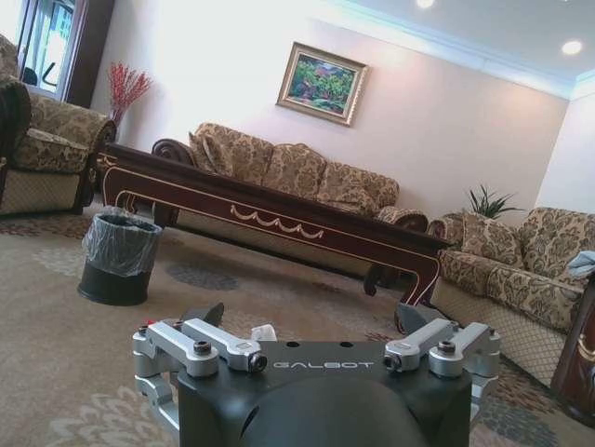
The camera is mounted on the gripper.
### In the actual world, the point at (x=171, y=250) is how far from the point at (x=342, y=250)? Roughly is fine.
The distance of the point at (x=171, y=250) from the point at (x=342, y=250) is about 102cm.

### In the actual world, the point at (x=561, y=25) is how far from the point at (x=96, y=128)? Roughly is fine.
The distance of the point at (x=561, y=25) from the point at (x=96, y=128) is about 372cm.

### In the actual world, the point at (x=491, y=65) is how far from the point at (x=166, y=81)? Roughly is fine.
The distance of the point at (x=491, y=65) from the point at (x=166, y=81) is about 331cm.

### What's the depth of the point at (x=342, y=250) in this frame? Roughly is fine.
Measured from the camera, the point at (x=342, y=250) is 175cm away.

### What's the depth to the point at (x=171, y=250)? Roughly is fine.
Seen from the camera, the point at (x=171, y=250) lies at a depth of 212cm.

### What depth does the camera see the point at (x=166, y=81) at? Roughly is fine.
The camera is separated from the point at (x=166, y=81) by 362cm.

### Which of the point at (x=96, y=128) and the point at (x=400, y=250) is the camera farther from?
Depth comparison of the point at (x=96, y=128) and the point at (x=400, y=250): the farther is the point at (x=96, y=128).

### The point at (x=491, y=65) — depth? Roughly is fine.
The distance between the lens and the point at (x=491, y=65) is 372cm.

